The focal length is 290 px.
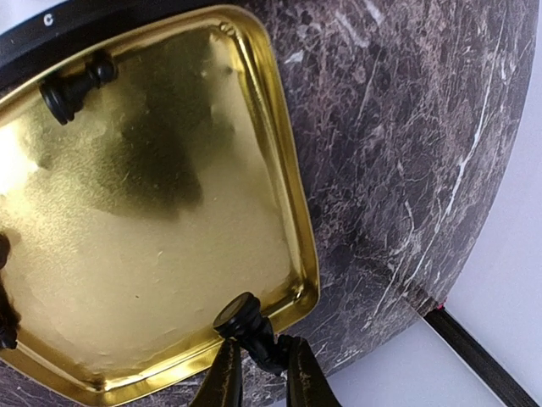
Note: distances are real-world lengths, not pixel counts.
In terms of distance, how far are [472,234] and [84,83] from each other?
414 mm

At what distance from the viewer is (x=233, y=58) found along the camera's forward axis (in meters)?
0.093

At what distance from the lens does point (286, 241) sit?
0.153 metres

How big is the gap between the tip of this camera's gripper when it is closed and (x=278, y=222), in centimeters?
6.6

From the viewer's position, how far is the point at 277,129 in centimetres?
11.0

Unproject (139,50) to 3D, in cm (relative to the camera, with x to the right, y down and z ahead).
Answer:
(-4.0, -4.9, 7.9)

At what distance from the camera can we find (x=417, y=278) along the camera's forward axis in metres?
0.279

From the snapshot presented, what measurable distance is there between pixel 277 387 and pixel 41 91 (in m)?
0.104

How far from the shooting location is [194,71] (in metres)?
0.090

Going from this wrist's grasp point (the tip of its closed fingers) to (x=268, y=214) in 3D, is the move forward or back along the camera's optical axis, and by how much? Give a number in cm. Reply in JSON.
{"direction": "forward", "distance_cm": 4.4}

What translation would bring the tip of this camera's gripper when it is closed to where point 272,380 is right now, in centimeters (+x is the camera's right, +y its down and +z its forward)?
(0.8, 11.8, 15.2)

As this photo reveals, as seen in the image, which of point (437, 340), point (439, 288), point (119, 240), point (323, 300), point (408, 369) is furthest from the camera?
point (437, 340)

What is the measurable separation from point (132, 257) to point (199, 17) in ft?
0.322

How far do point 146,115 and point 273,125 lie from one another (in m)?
0.048

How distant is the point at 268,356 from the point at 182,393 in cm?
17.1

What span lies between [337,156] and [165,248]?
0.093 m

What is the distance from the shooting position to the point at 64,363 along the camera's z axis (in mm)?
127

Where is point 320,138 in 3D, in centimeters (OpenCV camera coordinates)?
(2.7, -3.0, 13.1)

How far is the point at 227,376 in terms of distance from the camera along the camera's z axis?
65 millimetres

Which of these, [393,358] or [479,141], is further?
[393,358]

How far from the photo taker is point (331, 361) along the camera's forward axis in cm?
29.4

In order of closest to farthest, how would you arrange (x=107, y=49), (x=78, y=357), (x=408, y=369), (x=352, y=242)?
(x=107, y=49), (x=78, y=357), (x=352, y=242), (x=408, y=369)

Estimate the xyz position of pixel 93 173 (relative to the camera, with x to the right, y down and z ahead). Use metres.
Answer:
(-0.061, -0.011, 0.092)

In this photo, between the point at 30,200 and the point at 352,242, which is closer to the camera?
the point at 30,200

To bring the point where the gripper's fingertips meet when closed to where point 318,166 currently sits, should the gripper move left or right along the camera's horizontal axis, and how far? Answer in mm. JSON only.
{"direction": "right", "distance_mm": 26}

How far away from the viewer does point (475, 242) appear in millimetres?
338

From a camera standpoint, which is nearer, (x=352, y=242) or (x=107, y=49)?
(x=107, y=49)
